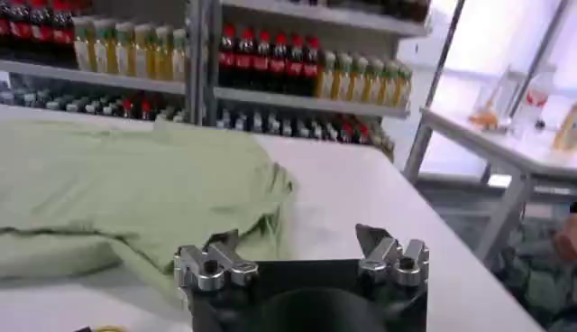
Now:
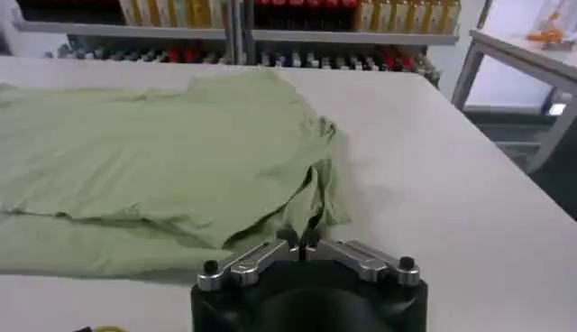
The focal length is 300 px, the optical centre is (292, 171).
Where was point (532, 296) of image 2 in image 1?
out of view
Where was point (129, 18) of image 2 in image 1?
[83, 64]
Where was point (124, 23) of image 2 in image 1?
[77, 68]
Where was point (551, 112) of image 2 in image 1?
[490, 181]
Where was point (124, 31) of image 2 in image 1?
[77, 75]
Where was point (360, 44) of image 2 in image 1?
[319, 110]
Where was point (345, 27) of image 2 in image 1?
[307, 93]
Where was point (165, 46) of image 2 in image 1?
[120, 94]
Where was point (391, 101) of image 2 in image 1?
[349, 178]
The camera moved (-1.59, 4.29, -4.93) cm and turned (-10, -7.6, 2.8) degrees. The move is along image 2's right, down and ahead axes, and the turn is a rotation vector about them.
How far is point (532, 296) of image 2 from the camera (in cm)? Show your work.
Match in image 1: out of view, so can't triangulate
Depth by eye ~ 22.5 cm
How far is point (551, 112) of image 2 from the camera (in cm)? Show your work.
Match in image 1: (490, 181)
Lens distortion: small
With the camera's turn undone = (490, 181) rotated by (10, 7.6, -2.8) degrees = (555, 115)
Parallax in x = 555 - 551 = 4 px, too small to triangulate
Depth by eye ~ 218.9 cm
